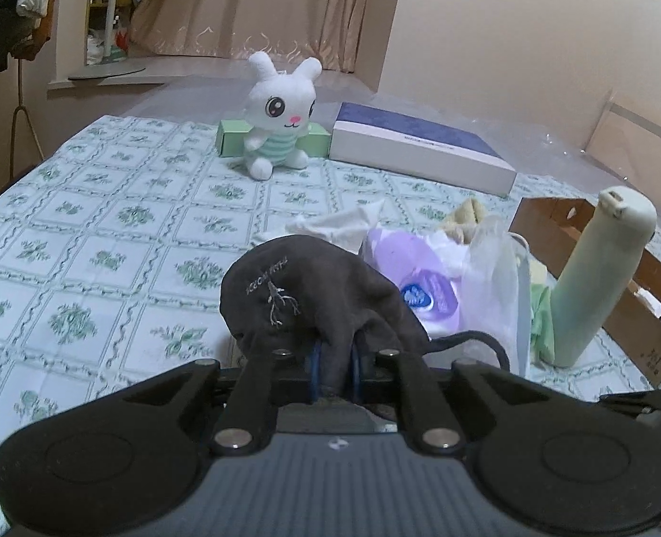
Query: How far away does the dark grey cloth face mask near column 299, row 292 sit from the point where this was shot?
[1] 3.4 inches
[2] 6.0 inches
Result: 2
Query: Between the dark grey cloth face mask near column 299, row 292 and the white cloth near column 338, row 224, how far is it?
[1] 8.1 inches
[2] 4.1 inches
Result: 1
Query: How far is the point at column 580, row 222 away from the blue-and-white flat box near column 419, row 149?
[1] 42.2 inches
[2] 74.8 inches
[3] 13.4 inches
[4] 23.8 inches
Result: 3
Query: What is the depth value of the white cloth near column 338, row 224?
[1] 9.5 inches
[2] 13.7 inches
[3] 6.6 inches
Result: 2
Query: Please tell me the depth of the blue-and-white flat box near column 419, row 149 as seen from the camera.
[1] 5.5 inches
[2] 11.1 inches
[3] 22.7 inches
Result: 3
